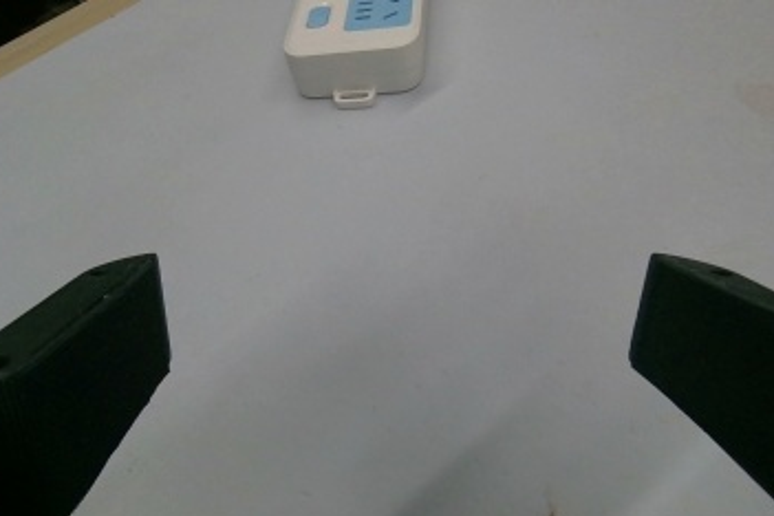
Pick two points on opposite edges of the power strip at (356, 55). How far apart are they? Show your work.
Physical span ~ 7.0 cm
Edges: (285, 55), (424, 55)
Span in pixels = 424 - 285 = 139 px
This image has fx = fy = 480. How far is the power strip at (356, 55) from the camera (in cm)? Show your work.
Depth = focal length * physical span / span in pixels = 480 * 7.0 / 139 = 24.2 cm
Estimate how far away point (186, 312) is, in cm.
20.6
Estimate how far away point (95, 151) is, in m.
0.275
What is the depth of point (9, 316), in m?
0.224
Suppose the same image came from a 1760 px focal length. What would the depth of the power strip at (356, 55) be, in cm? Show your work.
Depth = focal length * physical span / span in pixels = 1760 * 7.0 / 139 = 88.6 cm
